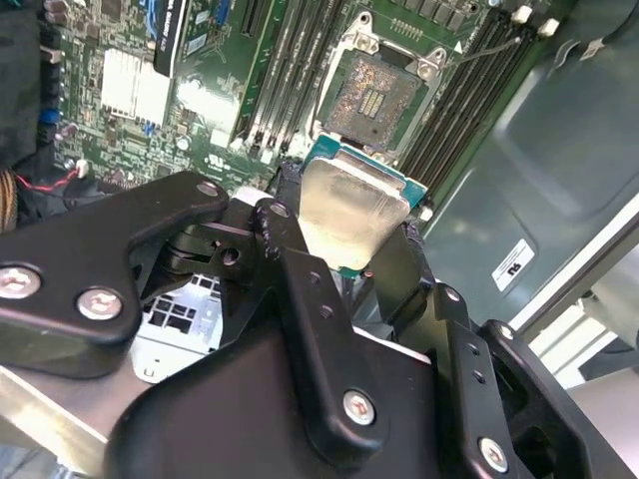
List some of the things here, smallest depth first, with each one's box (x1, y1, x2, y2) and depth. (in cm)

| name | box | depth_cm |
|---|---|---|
| green motherboard | [56, 0, 497, 190] | 25.6 |
| black memory slot | [413, 26, 512, 179] | 27.1 |
| silver heatsink | [101, 49, 171, 127] | 27.5 |
| black memory slot | [424, 34, 534, 191] | 28.1 |

